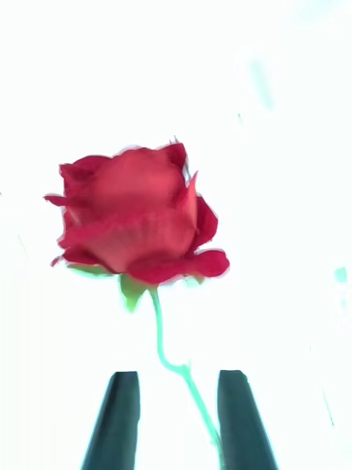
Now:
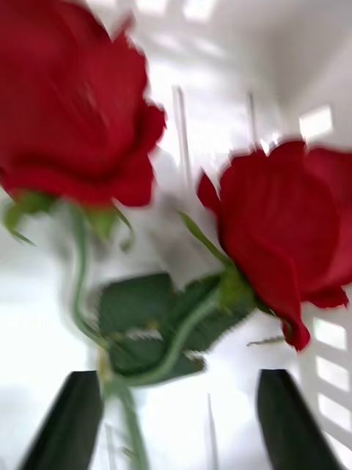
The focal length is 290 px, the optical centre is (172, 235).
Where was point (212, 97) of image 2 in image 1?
[203, 125]
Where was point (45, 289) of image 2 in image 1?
[109, 323]
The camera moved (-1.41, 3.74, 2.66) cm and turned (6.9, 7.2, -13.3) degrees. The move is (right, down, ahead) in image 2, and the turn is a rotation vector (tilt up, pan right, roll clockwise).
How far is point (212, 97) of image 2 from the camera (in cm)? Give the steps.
Same point in image 1: (203, 125)
Lens distortion: small
Corrected for the turn = (203, 125) rotated by (-6.9, -7.2, 13.3) degrees = (186, 169)
Parallax in y = 169 - 97 = 72 px
Pixels from centre = 169 - 235 = -66 px
Depth = (focal length · move down - pixels from centre · move ahead) / parallax = (290 · 3.74 - (-66) · 2.66) / 72 = (1084.6 - (-175.56)) / 72 = 1260.16 / 72 = 17.5 cm
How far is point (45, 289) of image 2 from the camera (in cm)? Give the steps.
Same point in image 1: (109, 323)
Lens distortion: small
Corrected for the turn = (109, 323) rotated by (-6.9, -7.2, 13.3) degrees = (41, 344)
Parallax in y = 344 - 289 = 55 px
Pixels from centre = 344 - 235 = 109 px
Depth = (focal length · move down - pixels from centre · move ahead) / parallax = (290 · 3.74 - 109 · 2.66) / 55 = (1084.6 - 289.94) / 55 = 794.66 / 55 = 14.4 cm
